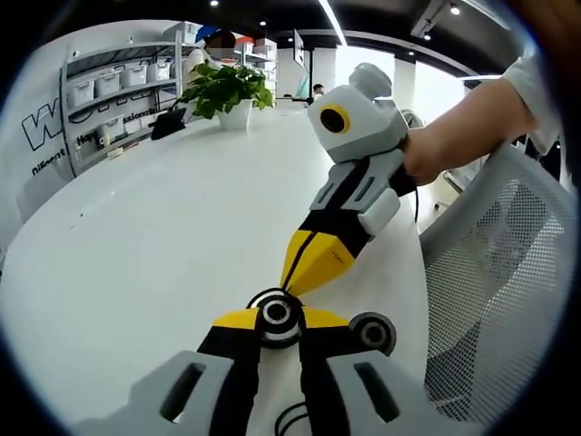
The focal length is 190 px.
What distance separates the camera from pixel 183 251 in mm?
192

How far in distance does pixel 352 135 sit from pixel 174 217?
24.5cm

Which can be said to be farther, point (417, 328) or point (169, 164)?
point (169, 164)

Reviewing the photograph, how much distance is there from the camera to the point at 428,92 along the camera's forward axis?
2.910 m

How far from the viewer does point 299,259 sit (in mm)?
140

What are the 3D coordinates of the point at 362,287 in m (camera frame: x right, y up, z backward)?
(0.069, -0.062, -0.163)

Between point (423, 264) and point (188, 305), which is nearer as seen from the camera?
point (188, 305)

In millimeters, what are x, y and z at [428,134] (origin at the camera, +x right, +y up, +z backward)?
(147, 91, -149)

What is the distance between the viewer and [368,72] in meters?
0.113

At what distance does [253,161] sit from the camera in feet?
1.335

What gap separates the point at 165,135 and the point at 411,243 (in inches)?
41.74

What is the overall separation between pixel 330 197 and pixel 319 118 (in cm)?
7.2

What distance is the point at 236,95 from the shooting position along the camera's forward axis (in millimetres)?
568

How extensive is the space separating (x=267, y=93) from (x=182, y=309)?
74.8 centimetres

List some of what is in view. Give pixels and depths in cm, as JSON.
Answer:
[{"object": "wheel", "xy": [277, 314], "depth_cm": 12.3}]

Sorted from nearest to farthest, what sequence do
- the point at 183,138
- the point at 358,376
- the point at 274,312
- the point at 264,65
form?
the point at 358,376
the point at 274,312
the point at 183,138
the point at 264,65

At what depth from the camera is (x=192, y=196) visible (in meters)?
0.284

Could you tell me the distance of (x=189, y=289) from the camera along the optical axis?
0.155 m
